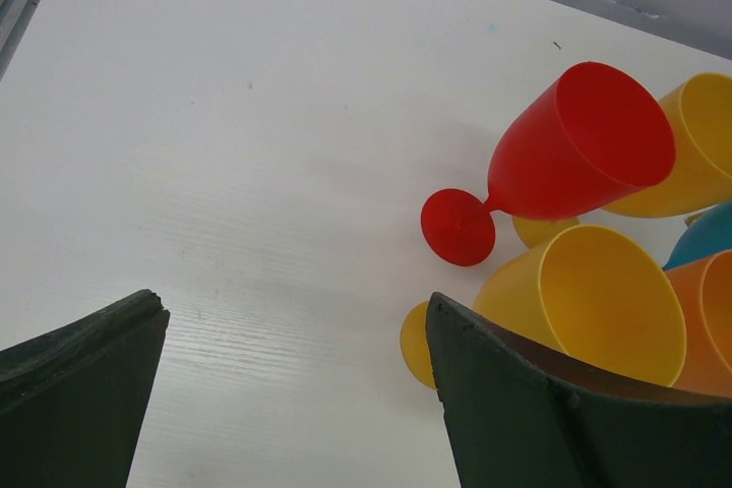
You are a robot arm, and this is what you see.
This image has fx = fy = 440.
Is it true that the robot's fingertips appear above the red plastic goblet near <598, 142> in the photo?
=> No.
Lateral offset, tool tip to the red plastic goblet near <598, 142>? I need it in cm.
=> 19.7 centimetres right, more or less.
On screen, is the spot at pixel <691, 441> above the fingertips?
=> No.
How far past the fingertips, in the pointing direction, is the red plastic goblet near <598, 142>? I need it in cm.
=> Still 15.9 centimetres.
